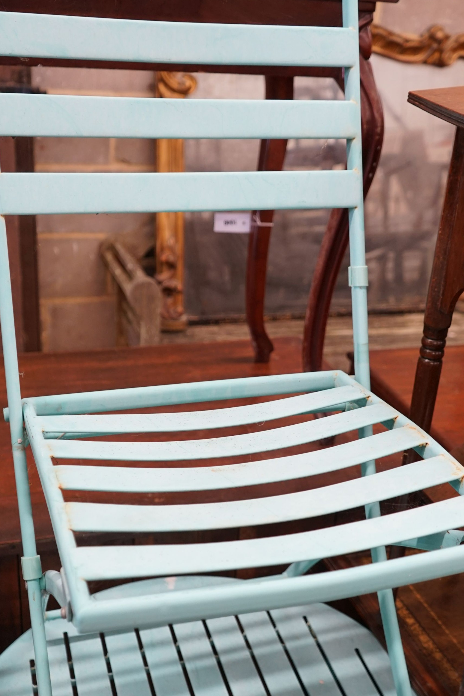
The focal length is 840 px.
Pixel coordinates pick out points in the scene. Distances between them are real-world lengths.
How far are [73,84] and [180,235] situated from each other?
475 mm

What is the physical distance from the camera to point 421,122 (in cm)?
256

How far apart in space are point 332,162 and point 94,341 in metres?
0.88

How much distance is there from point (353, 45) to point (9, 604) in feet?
3.14

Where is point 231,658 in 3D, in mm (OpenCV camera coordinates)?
(-1, 461, 1229)

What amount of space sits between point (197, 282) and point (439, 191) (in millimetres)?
814

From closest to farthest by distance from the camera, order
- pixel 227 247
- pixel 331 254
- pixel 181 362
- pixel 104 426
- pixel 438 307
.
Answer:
pixel 104 426 → pixel 438 307 → pixel 331 254 → pixel 181 362 → pixel 227 247

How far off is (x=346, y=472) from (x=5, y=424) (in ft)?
2.09

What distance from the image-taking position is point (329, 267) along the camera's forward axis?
1586mm

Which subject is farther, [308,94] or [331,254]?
[308,94]

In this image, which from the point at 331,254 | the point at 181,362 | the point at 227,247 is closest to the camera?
the point at 331,254

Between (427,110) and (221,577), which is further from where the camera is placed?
(221,577)

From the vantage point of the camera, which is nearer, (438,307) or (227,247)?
(438,307)

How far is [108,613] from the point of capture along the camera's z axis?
26.9 inches

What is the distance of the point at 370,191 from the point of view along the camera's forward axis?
2609 millimetres

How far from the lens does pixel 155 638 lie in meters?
1.26

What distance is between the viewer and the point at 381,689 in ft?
3.87

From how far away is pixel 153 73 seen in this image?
2268 mm

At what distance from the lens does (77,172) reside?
1255mm

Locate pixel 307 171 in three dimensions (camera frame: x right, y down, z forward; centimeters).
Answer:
(10, -23, 115)

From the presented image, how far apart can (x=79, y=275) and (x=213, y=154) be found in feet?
1.66

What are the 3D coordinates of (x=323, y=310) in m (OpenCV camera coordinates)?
(0.18, -0.07, 1.63)

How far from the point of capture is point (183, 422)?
103cm
